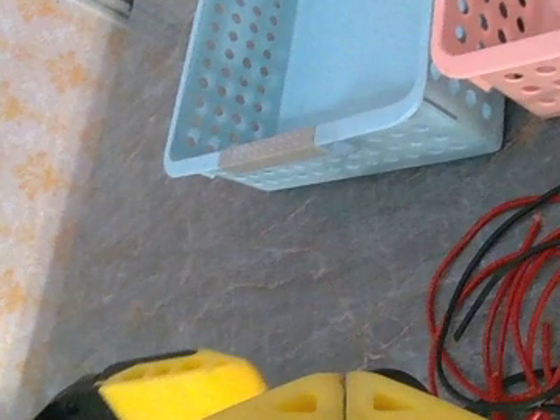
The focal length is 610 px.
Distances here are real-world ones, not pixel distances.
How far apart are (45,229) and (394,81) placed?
53.2 cm

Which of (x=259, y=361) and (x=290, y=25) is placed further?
(x=290, y=25)

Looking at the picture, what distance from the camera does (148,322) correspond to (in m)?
0.527

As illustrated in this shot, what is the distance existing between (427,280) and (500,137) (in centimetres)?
8.5

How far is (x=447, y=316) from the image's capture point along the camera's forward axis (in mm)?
298

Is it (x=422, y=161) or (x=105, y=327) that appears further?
(x=105, y=327)

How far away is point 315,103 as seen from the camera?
43.1 cm

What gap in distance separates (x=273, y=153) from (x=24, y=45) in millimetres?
577

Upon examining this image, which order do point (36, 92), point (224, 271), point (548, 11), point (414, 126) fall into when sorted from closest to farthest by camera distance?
point (414, 126), point (548, 11), point (224, 271), point (36, 92)

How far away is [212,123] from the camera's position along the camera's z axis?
42.2 centimetres

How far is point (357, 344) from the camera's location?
1.138 ft

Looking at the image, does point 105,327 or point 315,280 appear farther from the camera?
point 105,327

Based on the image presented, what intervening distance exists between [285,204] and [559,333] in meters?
0.217

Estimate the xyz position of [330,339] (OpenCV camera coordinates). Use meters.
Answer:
(0.031, 0.076, 0.363)

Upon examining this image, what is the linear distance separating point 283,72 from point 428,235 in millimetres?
198

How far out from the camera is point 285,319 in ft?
1.305

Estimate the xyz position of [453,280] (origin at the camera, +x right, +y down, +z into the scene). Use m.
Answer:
(0.090, 0.036, 0.309)

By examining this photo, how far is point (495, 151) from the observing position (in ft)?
0.994

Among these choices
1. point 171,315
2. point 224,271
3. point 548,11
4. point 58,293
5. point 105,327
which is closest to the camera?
point 548,11

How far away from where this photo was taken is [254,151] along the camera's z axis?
0.327m

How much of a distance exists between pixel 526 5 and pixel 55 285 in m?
0.583

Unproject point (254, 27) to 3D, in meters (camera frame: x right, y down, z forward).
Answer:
(-0.019, -0.137, 0.454)

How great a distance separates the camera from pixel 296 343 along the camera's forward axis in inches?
15.13
